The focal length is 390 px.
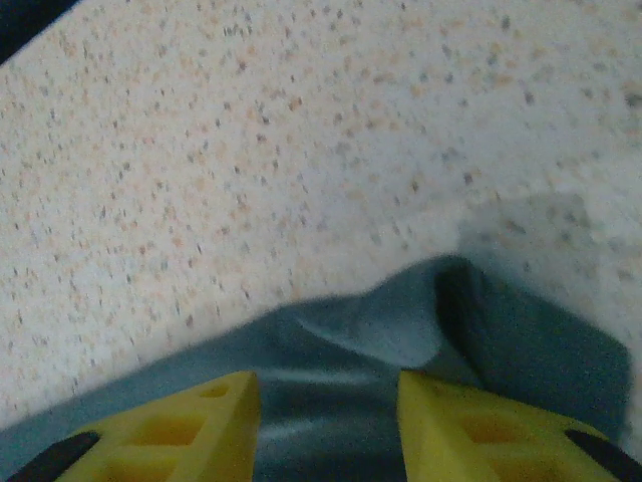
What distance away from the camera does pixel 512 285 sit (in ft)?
0.287

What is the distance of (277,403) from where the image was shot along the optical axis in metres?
0.110

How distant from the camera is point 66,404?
0.502ft

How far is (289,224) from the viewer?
112 millimetres

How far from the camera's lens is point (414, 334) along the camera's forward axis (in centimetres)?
8.9

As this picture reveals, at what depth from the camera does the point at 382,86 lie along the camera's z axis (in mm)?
101

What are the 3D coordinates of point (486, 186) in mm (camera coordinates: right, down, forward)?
(38, -14, 90)

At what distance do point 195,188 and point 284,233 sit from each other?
1.44 inches

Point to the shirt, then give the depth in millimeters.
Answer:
(401, 321), 92 millimeters

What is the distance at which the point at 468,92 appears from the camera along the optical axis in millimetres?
92

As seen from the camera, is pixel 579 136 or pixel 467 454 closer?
pixel 467 454

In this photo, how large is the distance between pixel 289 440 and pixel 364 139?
0.276ft

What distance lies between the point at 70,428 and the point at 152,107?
0.125 m

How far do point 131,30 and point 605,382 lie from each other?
176 mm

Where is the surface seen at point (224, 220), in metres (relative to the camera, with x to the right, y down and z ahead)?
(-0.030, -0.008, 0.122)

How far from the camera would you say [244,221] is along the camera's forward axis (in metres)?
0.118

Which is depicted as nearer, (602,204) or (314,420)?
(602,204)

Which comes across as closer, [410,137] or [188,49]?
[410,137]
